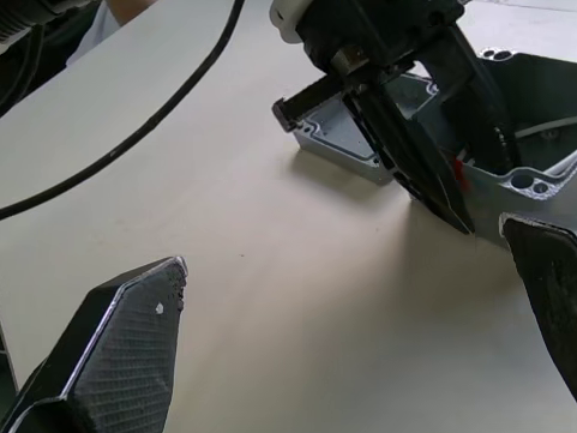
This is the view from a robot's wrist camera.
Where along the depth axis is pixel (328, 221), counting from the camera?
Options: 10.6 inches | 15.7 inches
10.6 inches
How far is pixel (32, 0) from me, looking through this camera?
Options: 7.9 inches | 4.0 inches | 2.0 inches
7.9 inches
Give the 3D distance separating pixel (550, 323) and pixel (565, 170).
Options: 3.0 inches | 4.4 inches | 6.5 inches
4.4 inches
How far does the camera sit from pixel (550, 323)?
Options: 23.9 inches | 12.4 inches | 6.4 inches | 3.3 inches
3.3 inches
Is the gap between the camera and pixel (565, 170) smaller than 20 inches?
Options: Yes | No
Yes
Pixel (5, 311) and pixel (32, 0): distance?
Options: 8.9 inches | 13.6 inches | 20.7 inches | 31.6 inches
8.9 inches
Hey, which is nearer the camera, pixel (5, 311) or pixel (497, 138)?
Options: pixel (497, 138) | pixel (5, 311)
pixel (497, 138)
the camera and pixel (326, 138) less than 30 inches apart?
Options: No | Yes
Yes
